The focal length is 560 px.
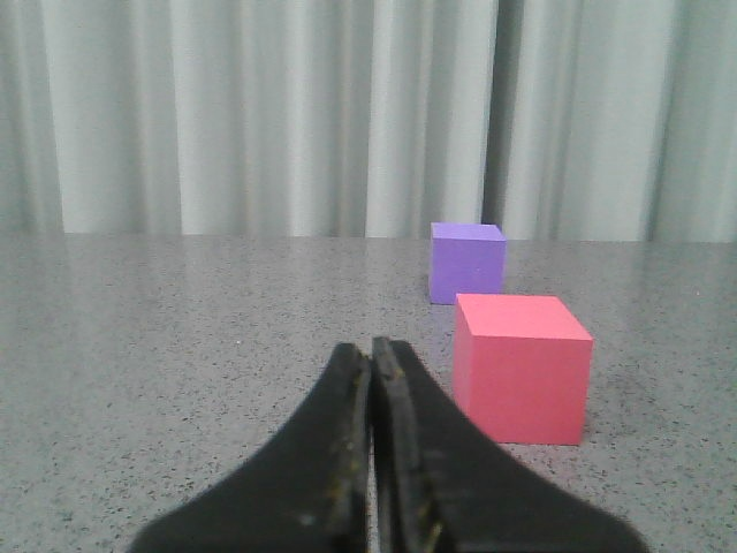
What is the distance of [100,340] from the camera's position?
0.411 meters

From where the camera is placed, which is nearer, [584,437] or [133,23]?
[584,437]

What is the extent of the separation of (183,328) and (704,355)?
0.381 m

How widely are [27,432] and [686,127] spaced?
76.6 cm

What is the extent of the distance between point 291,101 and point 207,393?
0.431 m

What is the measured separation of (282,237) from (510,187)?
296 millimetres

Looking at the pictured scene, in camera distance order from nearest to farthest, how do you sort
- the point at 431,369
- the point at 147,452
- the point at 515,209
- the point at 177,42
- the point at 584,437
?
the point at 147,452, the point at 584,437, the point at 431,369, the point at 177,42, the point at 515,209

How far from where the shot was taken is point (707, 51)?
696mm

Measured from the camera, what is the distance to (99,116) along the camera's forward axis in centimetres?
69.0

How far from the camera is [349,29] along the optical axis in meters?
0.684

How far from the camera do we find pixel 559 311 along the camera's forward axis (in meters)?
0.316

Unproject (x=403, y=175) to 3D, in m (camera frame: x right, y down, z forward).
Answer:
(0.043, -0.095, 0.715)

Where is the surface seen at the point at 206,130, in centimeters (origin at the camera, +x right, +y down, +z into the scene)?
(-19.8, -14.6, 69.0)

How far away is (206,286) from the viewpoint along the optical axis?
526mm

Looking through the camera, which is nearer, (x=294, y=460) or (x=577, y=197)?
(x=294, y=460)

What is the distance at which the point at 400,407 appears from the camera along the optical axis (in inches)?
3.36

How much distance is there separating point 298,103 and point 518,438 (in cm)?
49.1

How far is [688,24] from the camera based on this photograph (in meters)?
0.695

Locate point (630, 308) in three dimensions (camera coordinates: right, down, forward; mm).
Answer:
(227, 50, 495)

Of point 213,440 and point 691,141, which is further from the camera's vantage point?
point 691,141

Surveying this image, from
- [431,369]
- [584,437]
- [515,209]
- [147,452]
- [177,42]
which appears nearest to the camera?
[147,452]

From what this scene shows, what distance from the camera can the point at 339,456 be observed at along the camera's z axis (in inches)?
2.76

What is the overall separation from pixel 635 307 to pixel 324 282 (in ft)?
0.921
